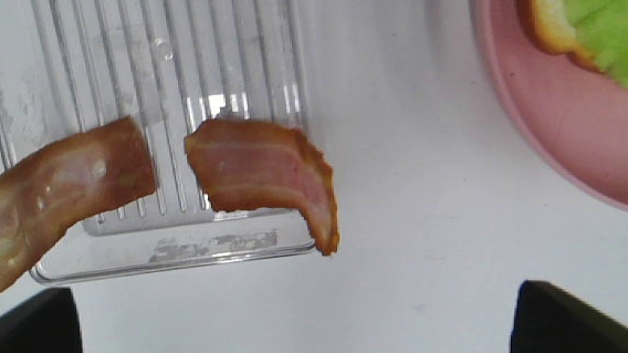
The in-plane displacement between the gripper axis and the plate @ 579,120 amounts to 5.7 in right and 0.1 in up.
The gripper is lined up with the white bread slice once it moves 4.8 in right and 1.8 in up.
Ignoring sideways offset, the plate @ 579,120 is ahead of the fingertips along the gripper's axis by 6.5 in.
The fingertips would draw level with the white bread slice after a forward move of 6.2 in.
